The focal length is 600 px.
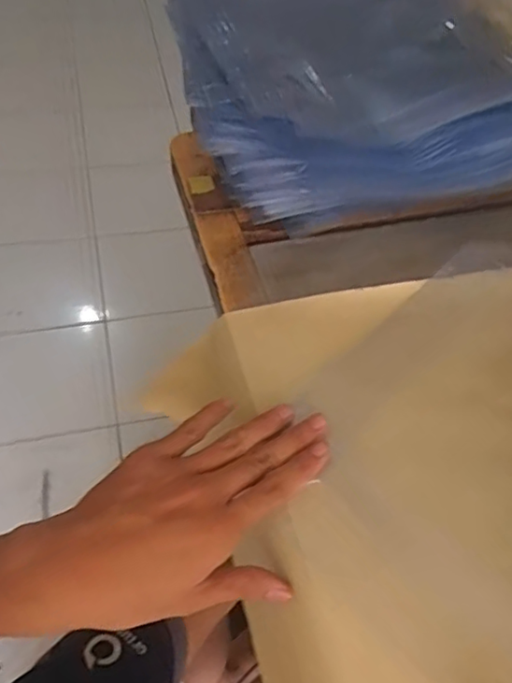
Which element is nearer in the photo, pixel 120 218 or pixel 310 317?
pixel 310 317

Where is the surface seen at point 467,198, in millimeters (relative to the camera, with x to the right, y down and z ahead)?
(185, -125, 516)

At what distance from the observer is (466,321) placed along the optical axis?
444 mm

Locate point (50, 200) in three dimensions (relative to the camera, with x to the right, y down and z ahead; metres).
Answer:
(-0.599, -0.414, 1.794)

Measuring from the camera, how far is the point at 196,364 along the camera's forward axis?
453 mm

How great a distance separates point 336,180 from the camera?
0.49 m

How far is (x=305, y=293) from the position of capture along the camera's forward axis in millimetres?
454

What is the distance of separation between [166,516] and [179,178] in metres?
0.32

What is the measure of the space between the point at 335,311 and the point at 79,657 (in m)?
0.39

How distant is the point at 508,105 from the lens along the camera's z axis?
1.622 ft

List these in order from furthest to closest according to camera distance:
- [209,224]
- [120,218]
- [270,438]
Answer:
[120,218]
[209,224]
[270,438]

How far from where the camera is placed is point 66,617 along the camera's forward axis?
29.4 centimetres

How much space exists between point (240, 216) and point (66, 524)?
291 mm

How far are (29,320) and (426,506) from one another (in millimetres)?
1300

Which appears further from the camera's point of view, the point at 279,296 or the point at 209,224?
the point at 209,224

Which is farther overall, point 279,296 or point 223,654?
point 223,654

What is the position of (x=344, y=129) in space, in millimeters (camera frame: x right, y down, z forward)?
(72, -171, 482)

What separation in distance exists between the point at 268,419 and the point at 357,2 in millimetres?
463

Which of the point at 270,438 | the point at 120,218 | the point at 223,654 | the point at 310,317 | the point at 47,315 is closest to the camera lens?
the point at 270,438

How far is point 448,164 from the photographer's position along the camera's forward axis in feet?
1.65

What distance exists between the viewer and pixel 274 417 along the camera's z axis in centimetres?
37.5

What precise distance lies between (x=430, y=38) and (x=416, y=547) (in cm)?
50.2

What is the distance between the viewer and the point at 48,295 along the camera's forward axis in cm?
153.5
